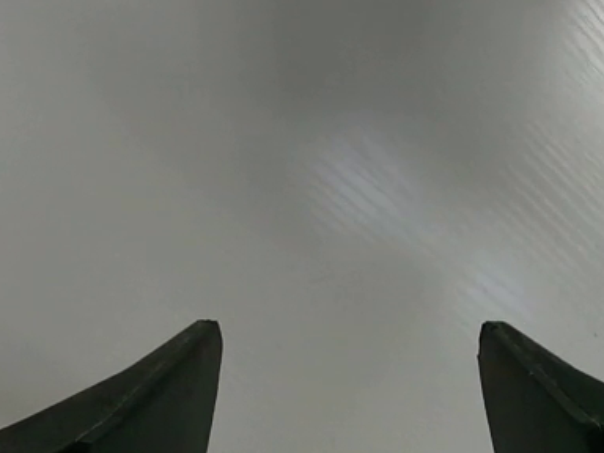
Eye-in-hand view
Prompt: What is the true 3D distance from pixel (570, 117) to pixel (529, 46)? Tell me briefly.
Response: About 2.9 cm apart.

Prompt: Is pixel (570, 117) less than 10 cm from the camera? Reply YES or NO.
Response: NO

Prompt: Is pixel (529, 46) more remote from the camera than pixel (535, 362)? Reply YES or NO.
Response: YES

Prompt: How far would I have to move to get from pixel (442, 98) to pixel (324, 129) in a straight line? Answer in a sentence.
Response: That's roughly 4.6 cm.

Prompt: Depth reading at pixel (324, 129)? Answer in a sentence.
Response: I'd estimate 23.4 cm.

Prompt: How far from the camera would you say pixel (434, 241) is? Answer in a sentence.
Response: The camera is 24.3 cm from pixel (434, 241).

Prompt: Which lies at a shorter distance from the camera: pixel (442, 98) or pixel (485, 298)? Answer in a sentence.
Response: Pixel (442, 98) is in front.

